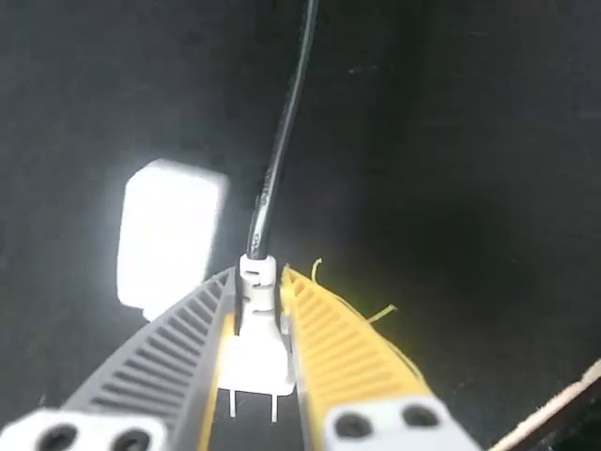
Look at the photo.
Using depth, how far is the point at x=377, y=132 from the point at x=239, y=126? It's about 54 mm.
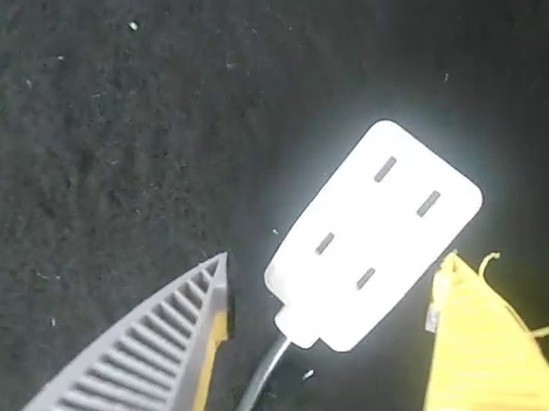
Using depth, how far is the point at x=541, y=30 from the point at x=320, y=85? It's about 61 mm.
